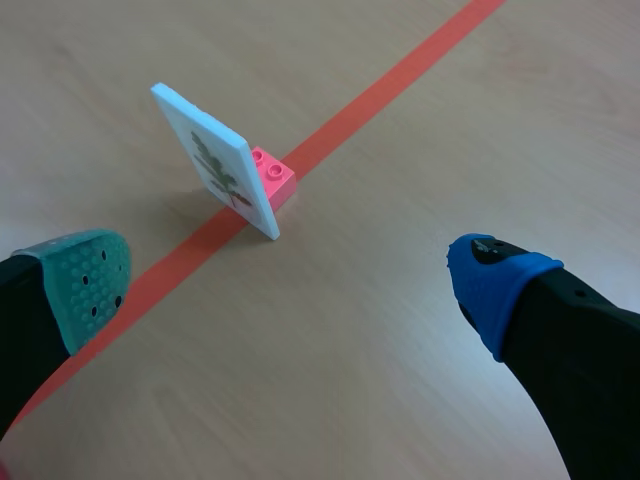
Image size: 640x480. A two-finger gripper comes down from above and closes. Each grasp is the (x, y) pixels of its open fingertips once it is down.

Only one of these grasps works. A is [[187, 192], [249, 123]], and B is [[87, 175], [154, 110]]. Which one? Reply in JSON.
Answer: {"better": "A", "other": "misses"}

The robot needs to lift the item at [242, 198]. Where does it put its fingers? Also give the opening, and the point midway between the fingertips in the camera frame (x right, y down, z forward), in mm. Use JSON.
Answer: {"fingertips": [[185, 185], [247, 126]], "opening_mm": 43, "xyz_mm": [-54, -41, 194]}

